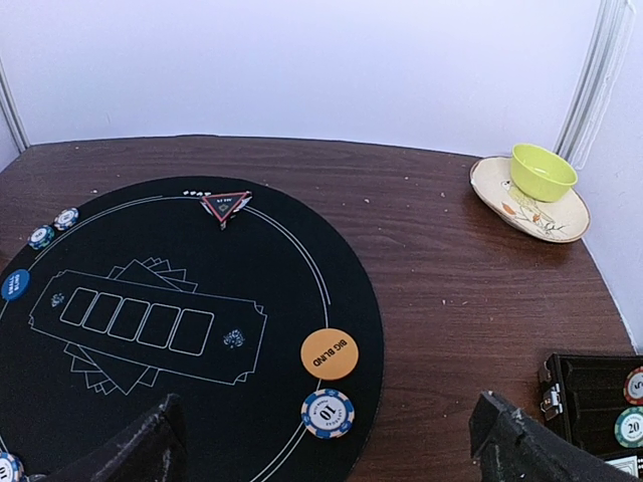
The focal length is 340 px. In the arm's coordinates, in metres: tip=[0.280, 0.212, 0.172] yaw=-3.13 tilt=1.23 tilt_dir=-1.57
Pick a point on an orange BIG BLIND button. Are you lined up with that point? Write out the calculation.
Orange BIG BLIND button: at (329, 350)
Going straight down, the gripper lands at: (326, 479)
Gap right in the picture ~ 0.002 m
Gap up in the picture ~ 0.109 m
Picture right, in the arm's axes = (cos(yaw), sin(yaw)) = (cos(-3.13), sin(-3.13)) = (-1.000, -0.012)
Picture up, in the arm's axes = (-sin(yaw), cos(yaw)) = (0.012, -1.000)
Move = gap right * picture right + gap up * picture up = 0.002 * (-1.000, -0.012) + 0.109 * (0.012, -1.000) = (-0.001, -0.109) m
Goal = tip + move = (0.280, 0.212) + (-0.001, -0.109) = (0.279, 0.103) m
Distance to move = sqrt((-0.001)**2 + (-0.109)**2) = 0.109 m
Lined up (within 0.02 m)? 0.109 >= 0.02, so no
